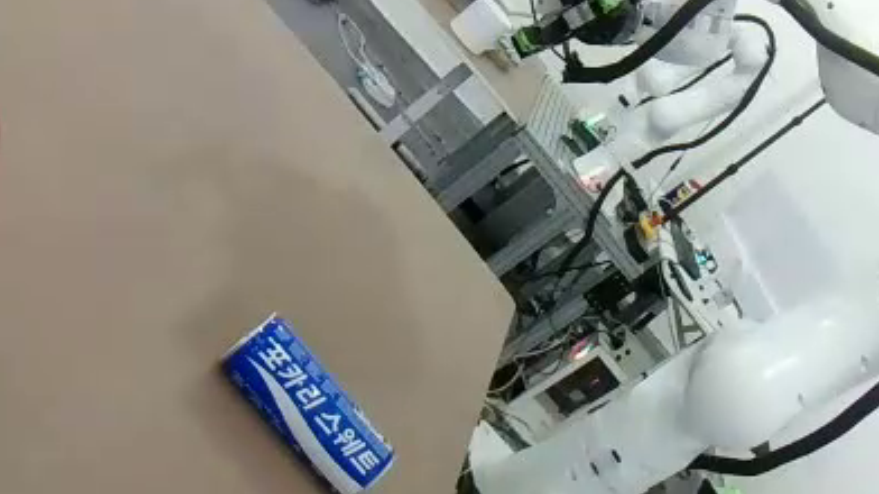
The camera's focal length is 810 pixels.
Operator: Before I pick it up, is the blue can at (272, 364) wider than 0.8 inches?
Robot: Yes
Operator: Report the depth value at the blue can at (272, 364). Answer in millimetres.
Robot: In this image, the depth of the blue can at (272, 364) is roughly 528 millimetres.
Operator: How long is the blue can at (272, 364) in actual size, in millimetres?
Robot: A ruler laid along the blue can at (272, 364) would read about 128 millimetres.
